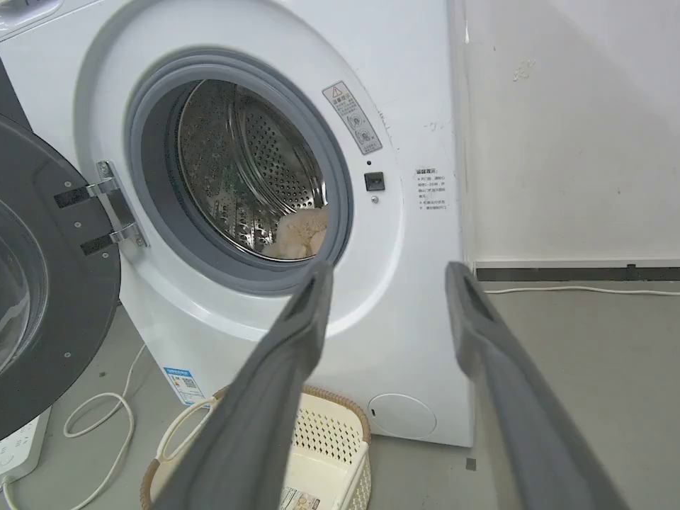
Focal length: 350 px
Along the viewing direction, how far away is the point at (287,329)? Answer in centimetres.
Maybe 9.0 cm.
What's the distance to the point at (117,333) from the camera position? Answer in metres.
Depth: 1.191 m.
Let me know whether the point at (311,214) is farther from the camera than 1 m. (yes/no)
No.
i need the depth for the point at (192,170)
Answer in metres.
0.617 m from the camera.
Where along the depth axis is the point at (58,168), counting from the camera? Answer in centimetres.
Close to 50.0 cm.
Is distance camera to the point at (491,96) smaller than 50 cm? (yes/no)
No.
